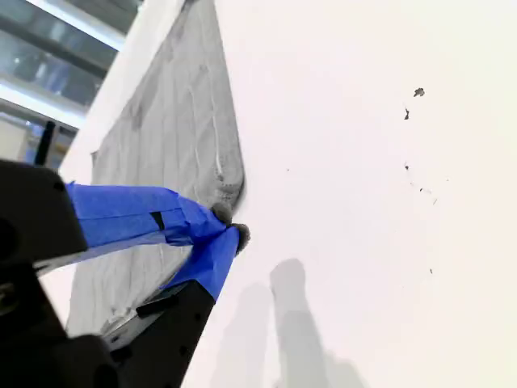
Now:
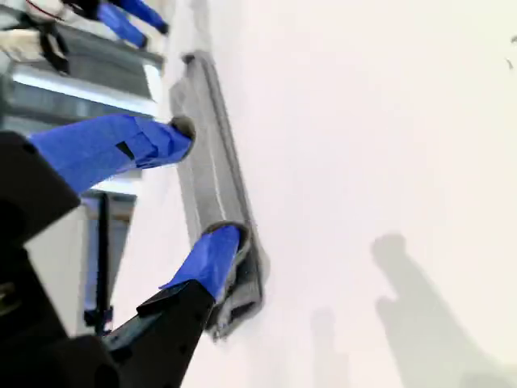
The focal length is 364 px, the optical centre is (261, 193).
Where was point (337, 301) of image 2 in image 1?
hidden
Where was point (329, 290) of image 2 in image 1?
hidden
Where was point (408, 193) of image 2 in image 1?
[290, 208]
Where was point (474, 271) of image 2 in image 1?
[317, 302]
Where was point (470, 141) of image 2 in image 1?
[353, 173]
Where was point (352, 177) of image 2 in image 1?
[252, 177]
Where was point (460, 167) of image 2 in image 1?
[337, 196]
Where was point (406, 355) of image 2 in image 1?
[240, 368]
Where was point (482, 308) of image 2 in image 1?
[312, 341]
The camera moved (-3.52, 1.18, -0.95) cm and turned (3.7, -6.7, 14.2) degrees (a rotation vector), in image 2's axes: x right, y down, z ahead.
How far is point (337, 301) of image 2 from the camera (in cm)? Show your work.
Same point in image 1: hidden, so can't triangulate
Estimated depth ≈ 20.6 cm
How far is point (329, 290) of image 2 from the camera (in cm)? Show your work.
Same point in image 1: hidden, so can't triangulate
Estimated depth ≈ 21.3 cm
